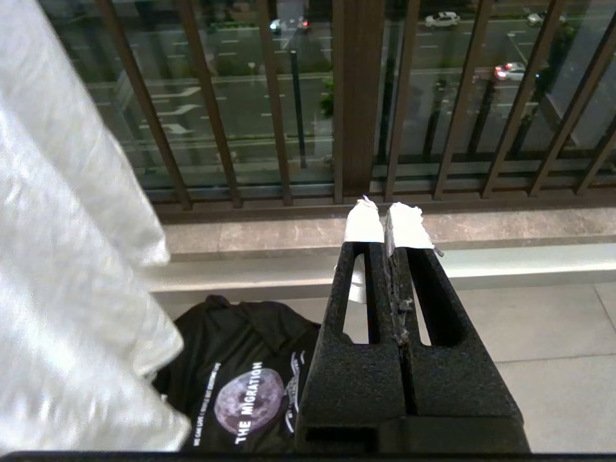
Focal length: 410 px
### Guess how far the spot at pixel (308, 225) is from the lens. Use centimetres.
105.0

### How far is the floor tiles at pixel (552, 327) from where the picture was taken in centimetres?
109.7

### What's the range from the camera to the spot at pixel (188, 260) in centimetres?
105.8

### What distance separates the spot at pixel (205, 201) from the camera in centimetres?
104.9

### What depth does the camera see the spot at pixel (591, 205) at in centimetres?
100.0

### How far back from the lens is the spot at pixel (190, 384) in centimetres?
78.5

